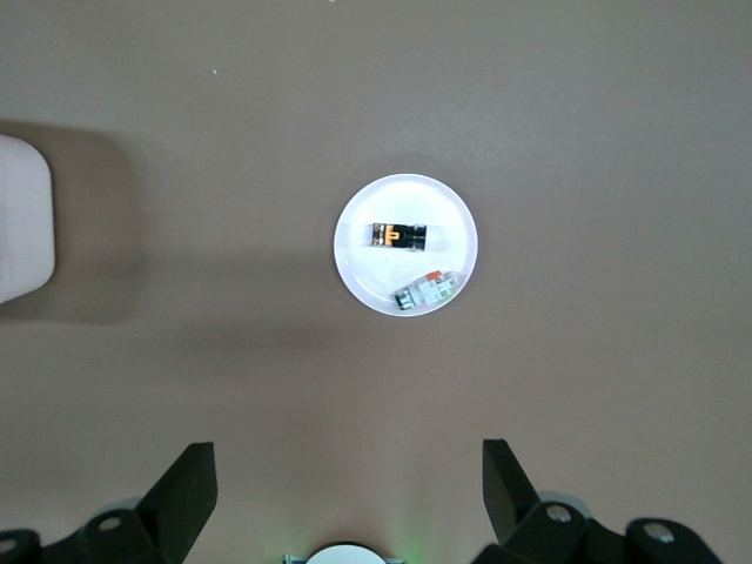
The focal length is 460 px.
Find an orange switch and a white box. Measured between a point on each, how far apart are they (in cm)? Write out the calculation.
Orange switch: pixel (398, 235), depth ≈ 56.7 cm
White box: pixel (24, 216), depth ≈ 52.5 cm
Gap in the image plane ≈ 43.9 cm
Depth gap = 56.7 − 52.5 = 4.2 cm
Distance = √(gap in the image plane² + depth gap²) = √(43.9² + 4.2²) = 44.1 cm
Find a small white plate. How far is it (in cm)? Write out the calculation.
Location: (366, 264)
Opposite edges: (334, 245), (477, 245)
Span in the image = 477 − 334 = 143 px
Physical span ≈ 18.6 cm
Distance = focal length × physical span ÷ span in the image = 460 × 18.6 ÷ 143 = 59.8 cm
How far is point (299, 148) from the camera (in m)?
0.577
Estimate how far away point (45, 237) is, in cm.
57.2
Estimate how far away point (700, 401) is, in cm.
64.7
